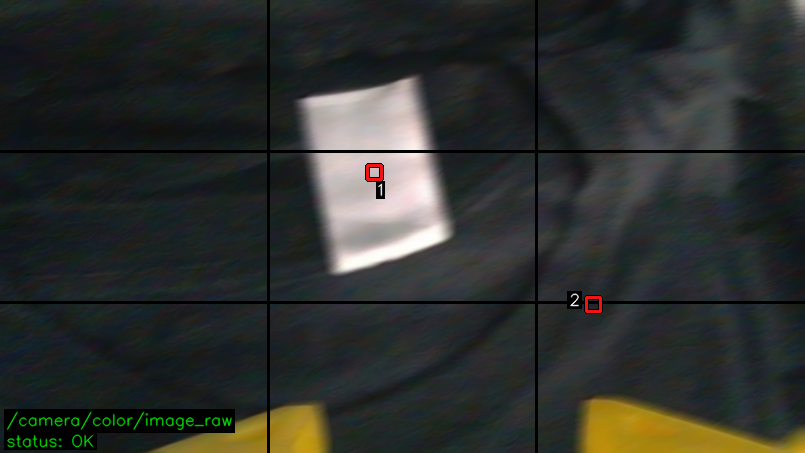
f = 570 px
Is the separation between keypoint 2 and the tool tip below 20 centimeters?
Yep
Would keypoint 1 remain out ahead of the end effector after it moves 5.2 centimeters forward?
Yep
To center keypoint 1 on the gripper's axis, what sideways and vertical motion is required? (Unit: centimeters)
2.0 centimeters left / 1.8 centimeters up
